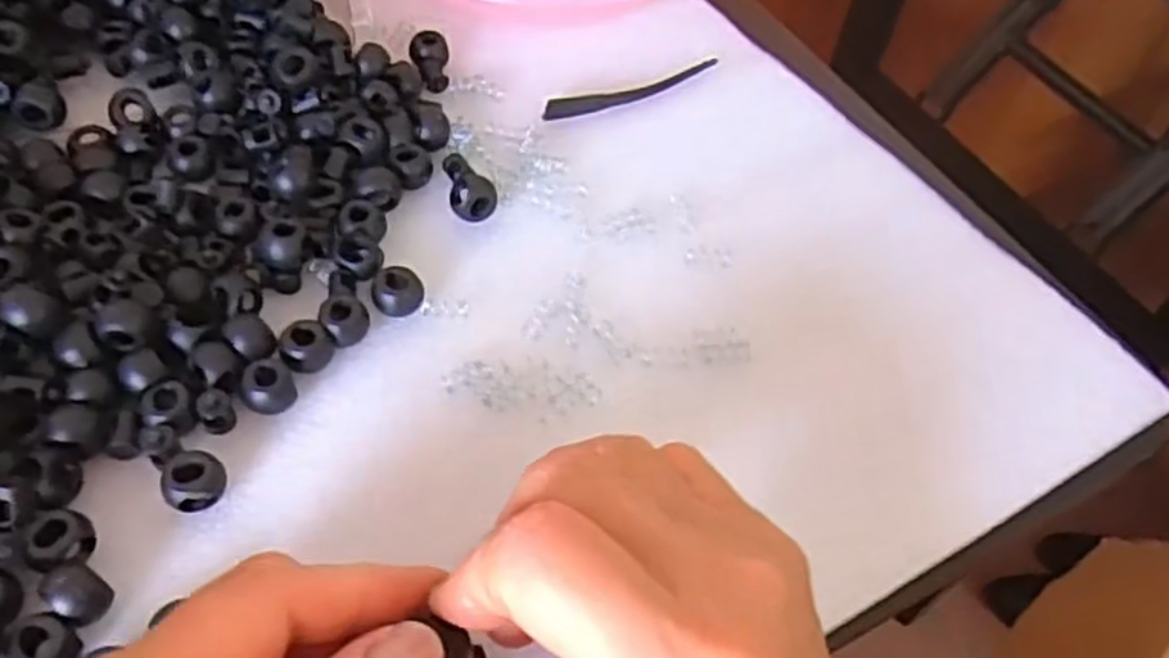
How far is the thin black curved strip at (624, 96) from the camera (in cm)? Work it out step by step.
Edges: (544, 109), (716, 64)
Physical size ~ 7.9 cm
Size in pixels = sqrt((716 - 544)**2 + (109 - 64)**2) = 178 px
Focal length ~ 920 px
Distance = focal length * physical size / size in pixels = 920 * 7.9 / 178 = 40.8 cm
